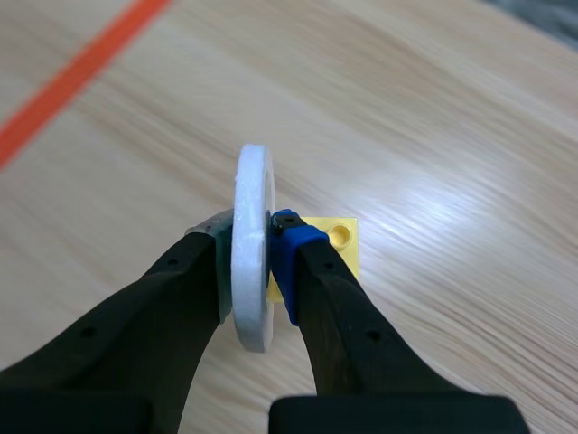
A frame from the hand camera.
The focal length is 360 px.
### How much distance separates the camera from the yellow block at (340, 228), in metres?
0.143m

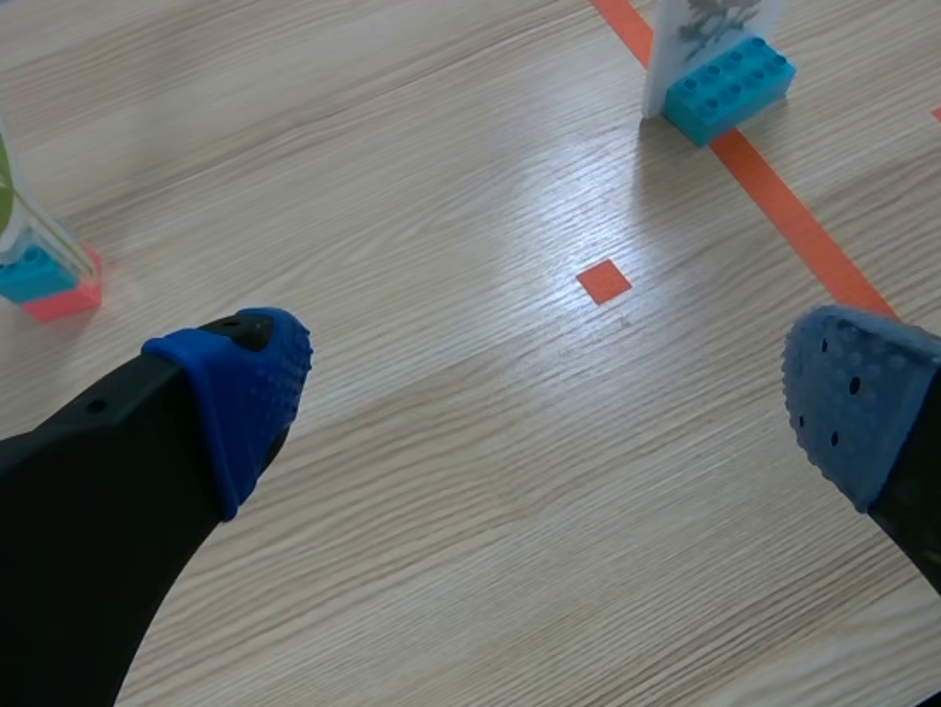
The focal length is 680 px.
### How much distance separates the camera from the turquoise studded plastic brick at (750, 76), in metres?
0.355m

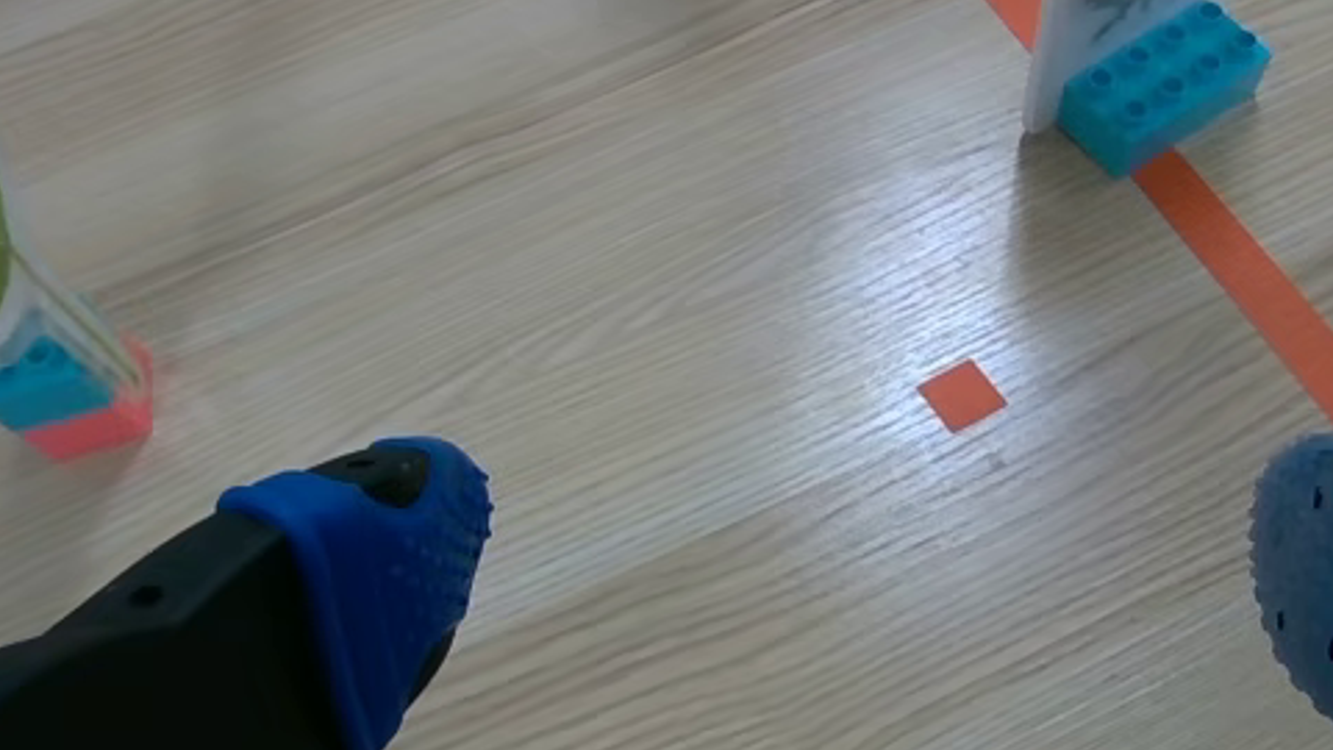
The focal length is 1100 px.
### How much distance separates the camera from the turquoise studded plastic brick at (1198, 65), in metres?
0.354m

